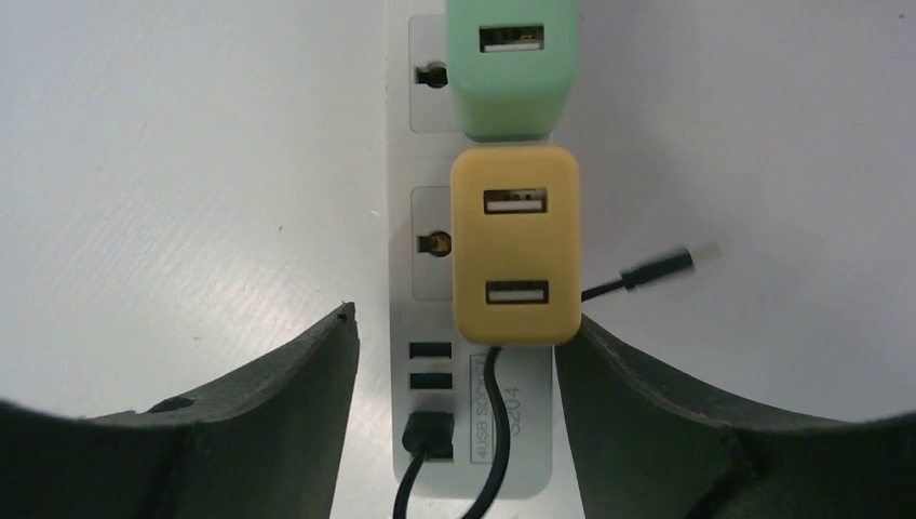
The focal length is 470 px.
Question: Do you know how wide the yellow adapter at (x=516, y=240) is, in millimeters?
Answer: 25mm

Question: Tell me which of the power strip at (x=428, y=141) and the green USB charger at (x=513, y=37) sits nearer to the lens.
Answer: the green USB charger

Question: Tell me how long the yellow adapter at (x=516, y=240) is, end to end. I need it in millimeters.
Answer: 39mm

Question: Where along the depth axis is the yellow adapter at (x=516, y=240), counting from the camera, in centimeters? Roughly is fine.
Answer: 9cm

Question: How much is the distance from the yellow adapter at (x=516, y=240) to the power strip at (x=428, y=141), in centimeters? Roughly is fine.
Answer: 6cm

